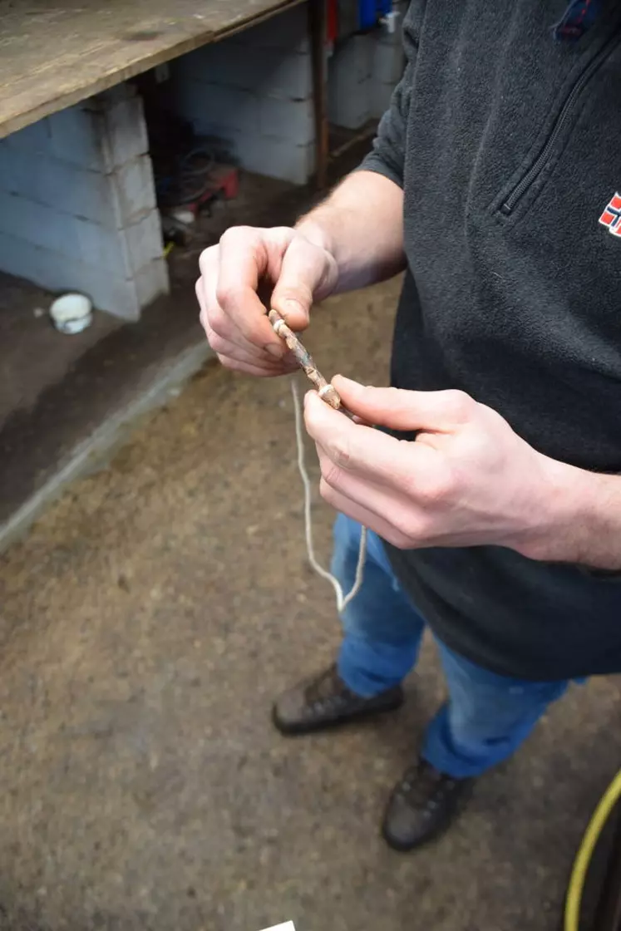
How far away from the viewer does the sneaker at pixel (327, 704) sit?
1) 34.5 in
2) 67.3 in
2
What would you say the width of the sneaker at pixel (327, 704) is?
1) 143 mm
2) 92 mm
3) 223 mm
2
